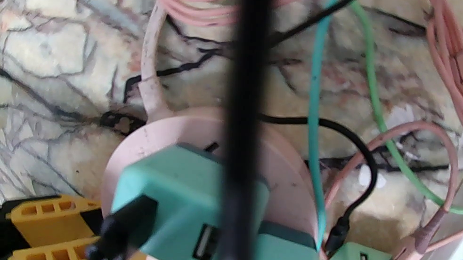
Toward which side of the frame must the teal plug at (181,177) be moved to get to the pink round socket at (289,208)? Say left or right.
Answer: right
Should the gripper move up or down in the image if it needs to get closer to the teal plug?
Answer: up
